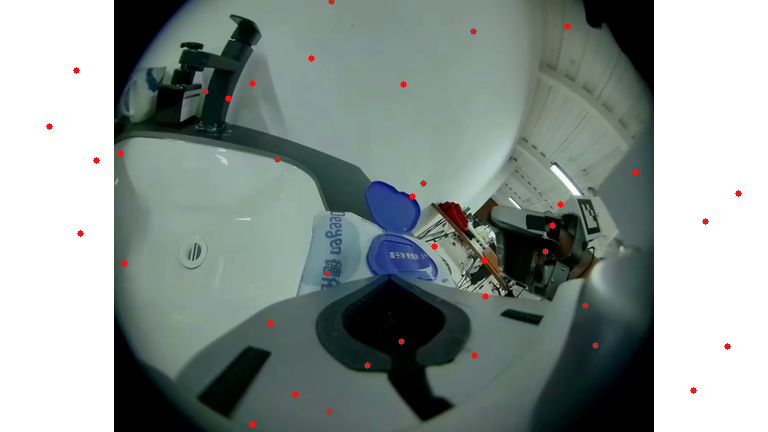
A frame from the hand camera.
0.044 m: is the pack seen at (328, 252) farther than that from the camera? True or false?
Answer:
True
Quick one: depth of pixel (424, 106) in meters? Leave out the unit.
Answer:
0.366
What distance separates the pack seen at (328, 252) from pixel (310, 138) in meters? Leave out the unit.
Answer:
0.316
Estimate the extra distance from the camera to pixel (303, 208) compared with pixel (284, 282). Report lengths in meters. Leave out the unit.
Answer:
0.074
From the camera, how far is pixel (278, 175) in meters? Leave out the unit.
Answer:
0.176
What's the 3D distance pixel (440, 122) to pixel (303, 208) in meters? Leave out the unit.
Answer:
0.615
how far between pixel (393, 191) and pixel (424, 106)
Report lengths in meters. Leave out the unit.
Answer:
0.415
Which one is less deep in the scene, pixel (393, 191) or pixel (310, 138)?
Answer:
pixel (393, 191)
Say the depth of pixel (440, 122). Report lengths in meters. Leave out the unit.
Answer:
0.464
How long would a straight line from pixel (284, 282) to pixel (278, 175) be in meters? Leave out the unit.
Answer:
0.183
